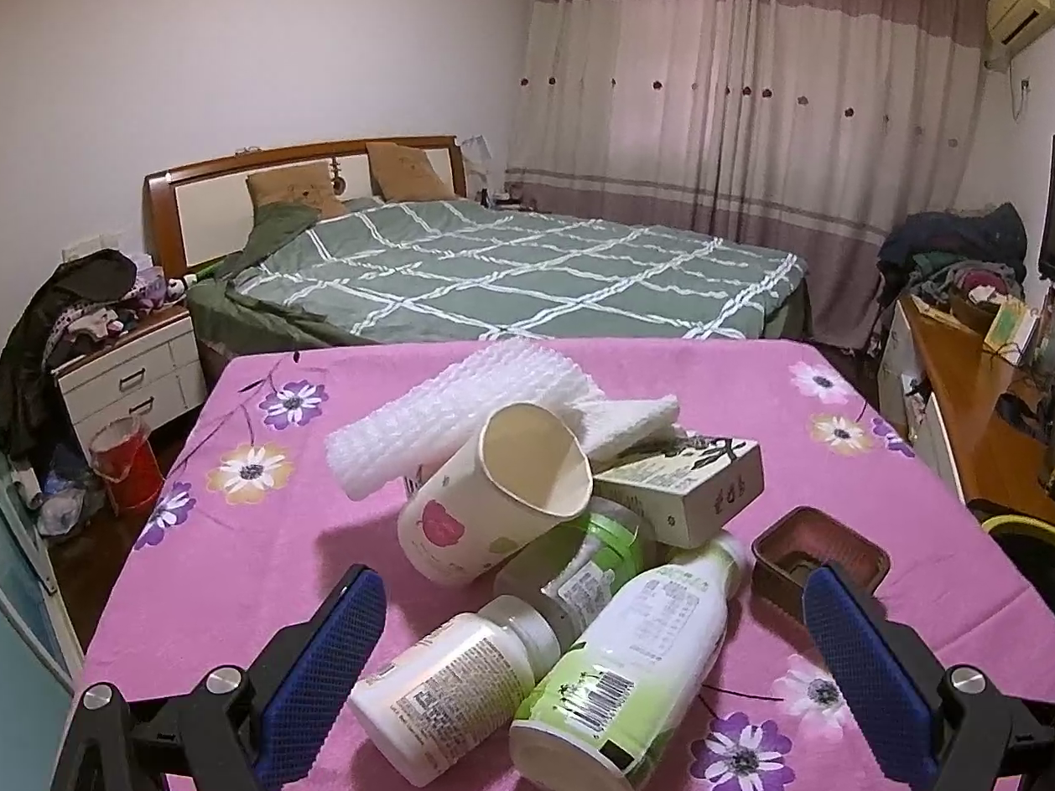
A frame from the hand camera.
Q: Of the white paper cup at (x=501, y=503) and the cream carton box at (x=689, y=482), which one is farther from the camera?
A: The cream carton box.
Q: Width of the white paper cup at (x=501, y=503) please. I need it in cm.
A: 5.1 cm.
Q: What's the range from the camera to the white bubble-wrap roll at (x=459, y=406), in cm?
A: 26.8 cm.
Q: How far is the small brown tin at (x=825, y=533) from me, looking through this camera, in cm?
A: 27.7 cm.
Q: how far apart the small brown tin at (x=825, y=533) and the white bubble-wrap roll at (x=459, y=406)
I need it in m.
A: 0.220 m.
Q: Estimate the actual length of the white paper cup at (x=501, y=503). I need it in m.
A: 0.103 m.
